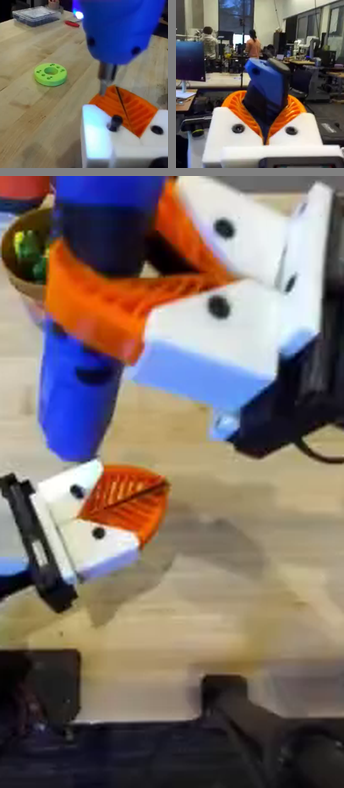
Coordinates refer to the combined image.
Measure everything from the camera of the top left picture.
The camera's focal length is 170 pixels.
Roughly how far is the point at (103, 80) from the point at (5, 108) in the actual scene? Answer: 29.1cm
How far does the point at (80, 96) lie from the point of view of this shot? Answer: 42.8cm
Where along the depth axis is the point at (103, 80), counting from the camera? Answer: 13.6cm
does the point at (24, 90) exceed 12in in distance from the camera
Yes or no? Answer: yes
